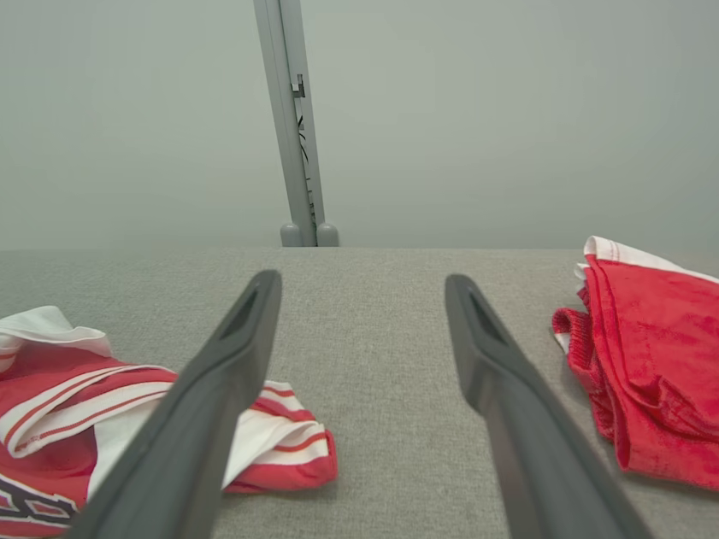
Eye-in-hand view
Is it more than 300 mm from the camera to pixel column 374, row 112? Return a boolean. true
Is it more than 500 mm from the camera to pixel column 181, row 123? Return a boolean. true
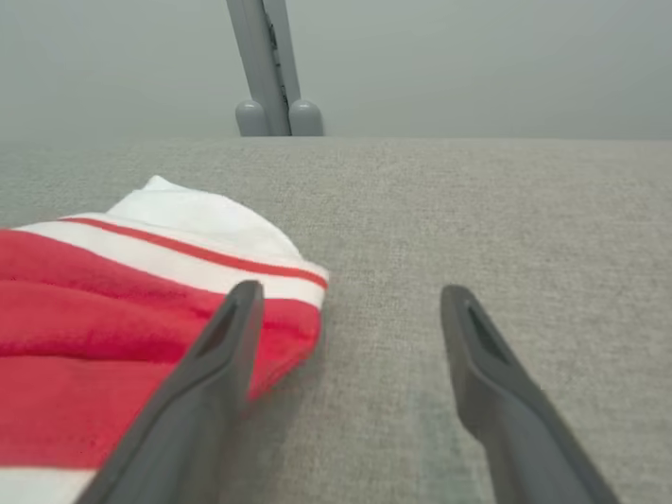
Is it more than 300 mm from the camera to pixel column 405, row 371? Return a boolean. false
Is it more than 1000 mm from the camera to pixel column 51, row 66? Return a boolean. false
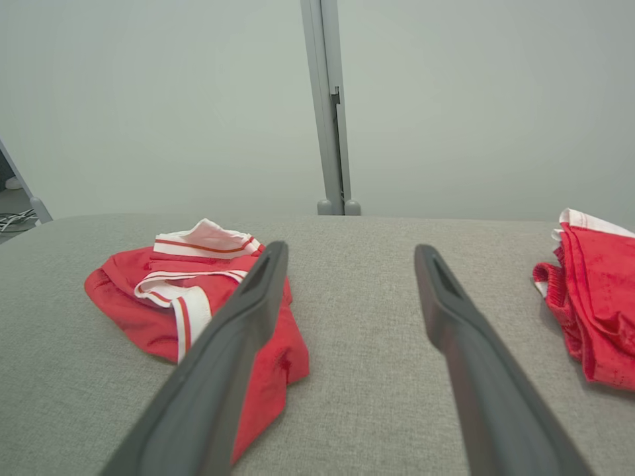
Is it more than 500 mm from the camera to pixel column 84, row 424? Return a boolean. false
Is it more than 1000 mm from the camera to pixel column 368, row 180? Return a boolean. false
